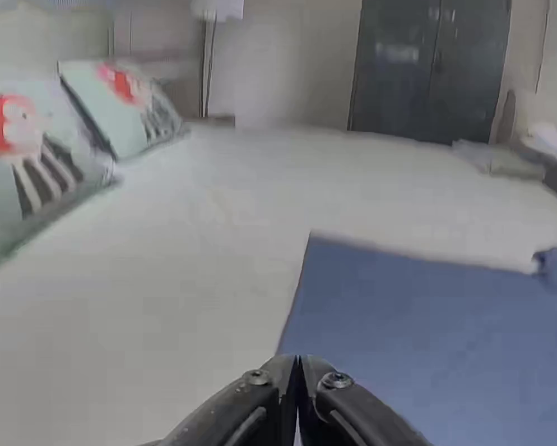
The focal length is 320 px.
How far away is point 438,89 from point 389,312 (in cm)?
283.8

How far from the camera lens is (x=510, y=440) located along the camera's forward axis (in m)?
0.208

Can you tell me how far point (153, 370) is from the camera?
0.297 m

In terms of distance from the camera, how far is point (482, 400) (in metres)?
0.256

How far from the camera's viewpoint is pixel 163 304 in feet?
1.262

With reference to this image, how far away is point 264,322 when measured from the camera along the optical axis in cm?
36.7

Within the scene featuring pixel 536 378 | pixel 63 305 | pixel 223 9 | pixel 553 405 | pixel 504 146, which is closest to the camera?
pixel 553 405

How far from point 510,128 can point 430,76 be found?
3.028ft

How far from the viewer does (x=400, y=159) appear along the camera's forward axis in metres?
1.023

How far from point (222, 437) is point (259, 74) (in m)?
2.953

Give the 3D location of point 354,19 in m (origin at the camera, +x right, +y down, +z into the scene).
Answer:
(0.630, -1.767, 2.349)

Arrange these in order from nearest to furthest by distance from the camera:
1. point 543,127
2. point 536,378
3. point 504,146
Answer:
point 536,378
point 543,127
point 504,146

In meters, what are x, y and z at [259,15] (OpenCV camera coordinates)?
(-0.202, -1.816, 2.427)

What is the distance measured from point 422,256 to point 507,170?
79.6 centimetres

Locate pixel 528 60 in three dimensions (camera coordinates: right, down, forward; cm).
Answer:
(239.6, -161.0, 218.1)

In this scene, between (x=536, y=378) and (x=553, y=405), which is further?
(x=536, y=378)

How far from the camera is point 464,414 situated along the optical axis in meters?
0.246

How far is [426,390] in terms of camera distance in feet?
0.909

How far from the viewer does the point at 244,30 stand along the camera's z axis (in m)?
2.496

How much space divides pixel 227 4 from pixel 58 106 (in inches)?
66.15

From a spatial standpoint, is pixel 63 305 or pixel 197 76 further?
pixel 197 76

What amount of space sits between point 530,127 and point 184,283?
3.195 m

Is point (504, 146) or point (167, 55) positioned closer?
point (167, 55)
